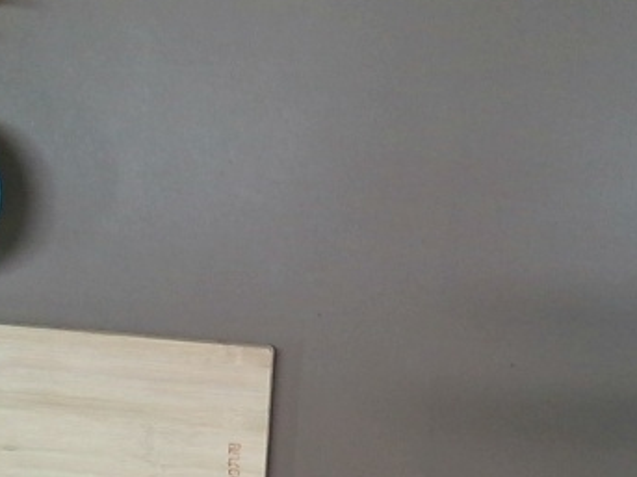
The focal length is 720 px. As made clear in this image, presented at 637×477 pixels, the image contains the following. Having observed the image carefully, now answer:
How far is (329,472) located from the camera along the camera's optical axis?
2.000 ft

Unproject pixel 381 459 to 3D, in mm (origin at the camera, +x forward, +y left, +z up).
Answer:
(607, -55, -191)

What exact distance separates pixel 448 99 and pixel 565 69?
3.82 inches

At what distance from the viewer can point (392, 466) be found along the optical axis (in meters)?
0.606

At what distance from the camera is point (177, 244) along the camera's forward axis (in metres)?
0.613

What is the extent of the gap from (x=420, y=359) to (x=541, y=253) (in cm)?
13.4

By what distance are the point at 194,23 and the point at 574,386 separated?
0.438m

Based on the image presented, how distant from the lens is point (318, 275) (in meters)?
0.606

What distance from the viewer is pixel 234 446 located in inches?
23.63

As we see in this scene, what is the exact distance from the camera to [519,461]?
60.0cm

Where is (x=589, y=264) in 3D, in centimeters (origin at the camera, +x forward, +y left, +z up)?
(59.3, -22.6, -2.2)

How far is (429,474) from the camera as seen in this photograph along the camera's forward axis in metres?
0.605

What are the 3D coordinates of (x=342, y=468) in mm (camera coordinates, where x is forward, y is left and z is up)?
(609, -21, -200)

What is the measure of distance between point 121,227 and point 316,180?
0.556 feet

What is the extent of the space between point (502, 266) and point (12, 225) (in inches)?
16.38

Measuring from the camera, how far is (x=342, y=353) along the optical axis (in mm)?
607

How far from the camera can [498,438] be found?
0.601 metres

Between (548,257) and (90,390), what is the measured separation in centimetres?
40.2
